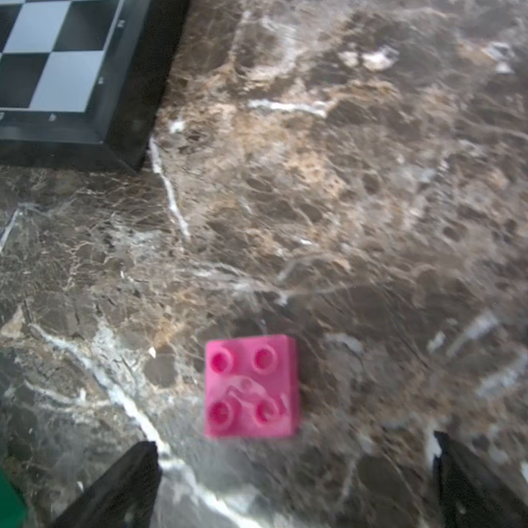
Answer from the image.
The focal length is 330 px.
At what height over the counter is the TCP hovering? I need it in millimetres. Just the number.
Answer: 36
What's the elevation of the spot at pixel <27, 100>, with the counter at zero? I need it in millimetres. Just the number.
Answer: 29
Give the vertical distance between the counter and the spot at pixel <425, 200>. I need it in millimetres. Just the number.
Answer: 0
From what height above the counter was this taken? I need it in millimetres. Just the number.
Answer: 139
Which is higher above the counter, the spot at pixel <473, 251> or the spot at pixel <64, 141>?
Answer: spot at pixel <64, 141>
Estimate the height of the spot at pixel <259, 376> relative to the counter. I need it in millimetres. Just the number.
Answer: 19
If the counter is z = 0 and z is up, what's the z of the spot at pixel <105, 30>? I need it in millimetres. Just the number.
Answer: 29
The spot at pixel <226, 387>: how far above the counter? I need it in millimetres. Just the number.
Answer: 20
